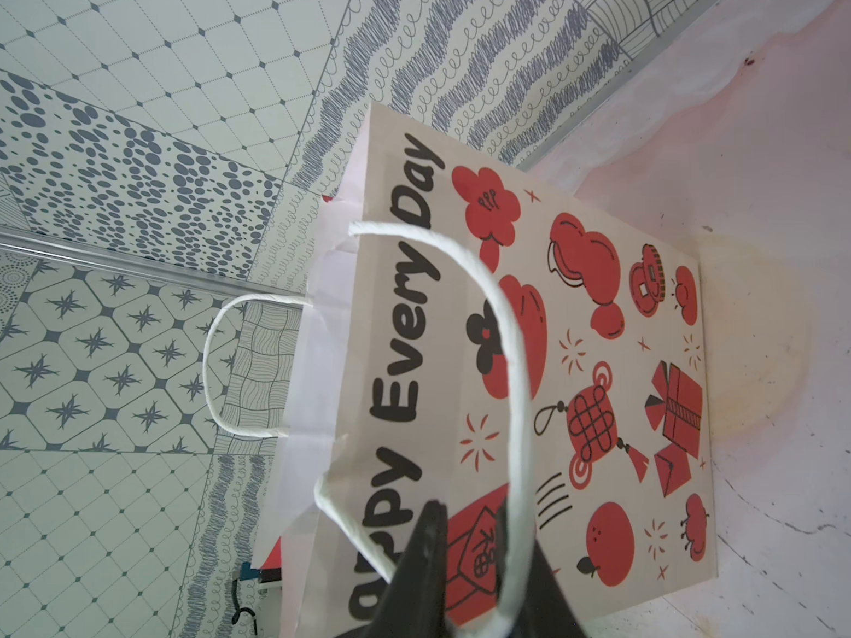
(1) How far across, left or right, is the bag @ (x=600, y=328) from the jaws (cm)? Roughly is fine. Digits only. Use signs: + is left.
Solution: -7
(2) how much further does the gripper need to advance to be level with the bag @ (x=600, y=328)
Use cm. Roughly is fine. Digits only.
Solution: 12
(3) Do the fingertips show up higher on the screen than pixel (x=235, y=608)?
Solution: yes
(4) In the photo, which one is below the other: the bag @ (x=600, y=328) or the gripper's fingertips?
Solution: the gripper's fingertips
